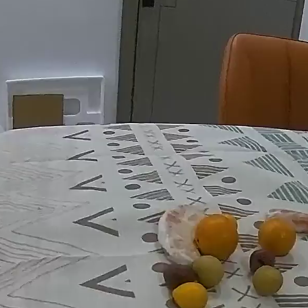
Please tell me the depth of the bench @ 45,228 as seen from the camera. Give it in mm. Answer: about 371 millimetres
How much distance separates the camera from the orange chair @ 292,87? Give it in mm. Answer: about 984 millimetres
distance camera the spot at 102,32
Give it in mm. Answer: about 1744 millimetres
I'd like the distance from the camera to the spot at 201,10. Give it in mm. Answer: about 1764 millimetres
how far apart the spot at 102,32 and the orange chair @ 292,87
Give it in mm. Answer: about 1040 millimetres
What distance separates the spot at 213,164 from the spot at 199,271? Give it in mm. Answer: about 225 millimetres
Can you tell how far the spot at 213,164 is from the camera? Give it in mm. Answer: about 518 millimetres
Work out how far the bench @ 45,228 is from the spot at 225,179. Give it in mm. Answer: about 237 millimetres
